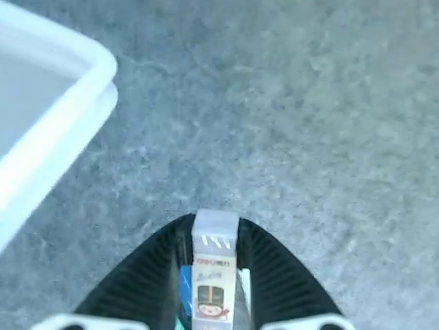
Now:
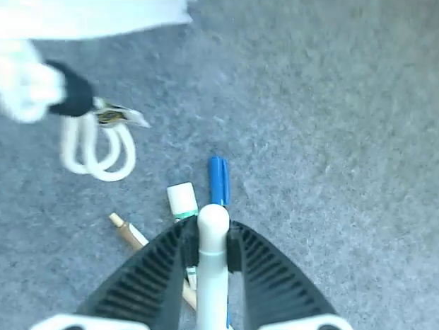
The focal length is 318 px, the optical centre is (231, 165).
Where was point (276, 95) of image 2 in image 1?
[263, 143]
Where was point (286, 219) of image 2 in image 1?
hidden
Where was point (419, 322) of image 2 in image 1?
out of view
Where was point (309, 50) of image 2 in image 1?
[313, 59]
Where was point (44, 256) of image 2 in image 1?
out of view
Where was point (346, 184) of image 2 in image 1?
[380, 258]
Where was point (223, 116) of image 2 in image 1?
[185, 188]
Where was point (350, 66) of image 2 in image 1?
[386, 76]
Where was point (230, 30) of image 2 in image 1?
[176, 48]
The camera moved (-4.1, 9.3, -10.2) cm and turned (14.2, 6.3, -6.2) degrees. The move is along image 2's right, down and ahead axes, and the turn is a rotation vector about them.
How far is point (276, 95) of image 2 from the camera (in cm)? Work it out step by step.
Same point in image 1: (263, 143)
Lens distortion: small
With the camera's turn undone = (263, 143) rotated by (-14.2, -6.3, 6.2) degrees = (226, 224)
Disparity in y = 224 − 95 = 129 px
Pixels from centre = 224 − 165 = 59 px
Depth = (focal length × move down − pixels from centre × move ahead) ÷ disparity = (318 × 9.3 − 59 × (-10.2)) ÷ 129 = (2957.4 − (-601.8)) ÷ 129 = 3559.2 ÷ 129 = 27.6 cm
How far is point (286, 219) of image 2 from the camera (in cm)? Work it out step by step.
Same point in image 1: hidden, so can't triangulate
Depth ≈ 27.2 cm
